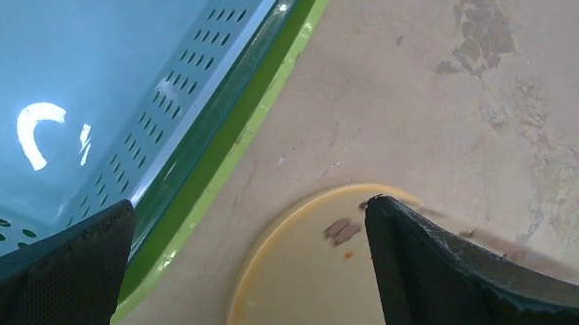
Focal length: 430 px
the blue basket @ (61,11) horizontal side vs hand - Left
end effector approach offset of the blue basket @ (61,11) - 6.3 in
